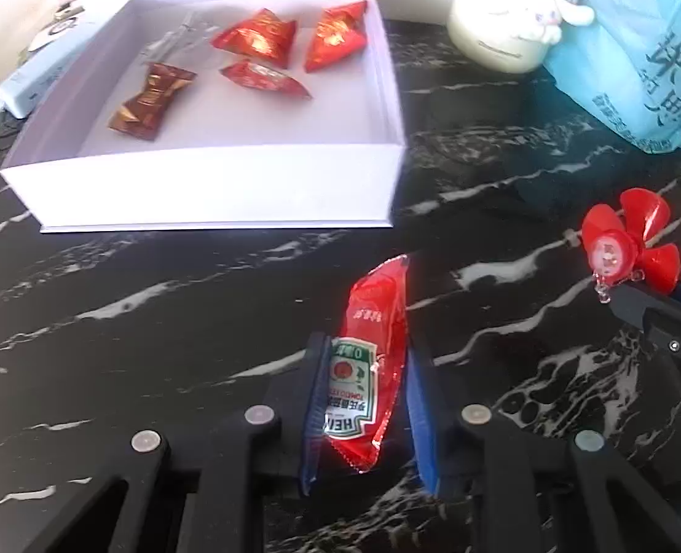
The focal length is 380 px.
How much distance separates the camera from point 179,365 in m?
0.166

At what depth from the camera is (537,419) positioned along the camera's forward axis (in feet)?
0.521

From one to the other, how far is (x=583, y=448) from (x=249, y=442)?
0.072m

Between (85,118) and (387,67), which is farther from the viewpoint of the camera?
(85,118)

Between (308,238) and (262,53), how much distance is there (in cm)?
16.8

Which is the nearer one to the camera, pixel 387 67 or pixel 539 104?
pixel 387 67

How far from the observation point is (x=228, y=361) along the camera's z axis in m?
0.169

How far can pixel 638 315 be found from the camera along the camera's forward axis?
11.8 centimetres

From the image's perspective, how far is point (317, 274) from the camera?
0.190 meters

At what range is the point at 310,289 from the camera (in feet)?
0.612

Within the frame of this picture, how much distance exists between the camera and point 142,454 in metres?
0.068

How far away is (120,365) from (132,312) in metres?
0.029

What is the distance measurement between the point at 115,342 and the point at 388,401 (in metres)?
0.141

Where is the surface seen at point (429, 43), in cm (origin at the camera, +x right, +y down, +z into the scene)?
(8.1, -21.7, 29.7)

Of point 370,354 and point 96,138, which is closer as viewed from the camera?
point 370,354

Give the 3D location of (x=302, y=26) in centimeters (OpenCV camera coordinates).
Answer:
(-4.0, -22.8, 29.1)

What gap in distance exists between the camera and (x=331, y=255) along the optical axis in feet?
0.640

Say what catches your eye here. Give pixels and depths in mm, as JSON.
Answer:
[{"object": "cream character jug", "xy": [510, 11], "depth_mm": 207}, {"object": "black marble table", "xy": [147, 313], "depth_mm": 176}, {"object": "blue plastic bag", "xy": [651, 54], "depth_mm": 167}, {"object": "open white box", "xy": [233, 177], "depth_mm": 166}, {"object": "red ketchup sachet", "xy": [369, 356], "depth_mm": 115}]
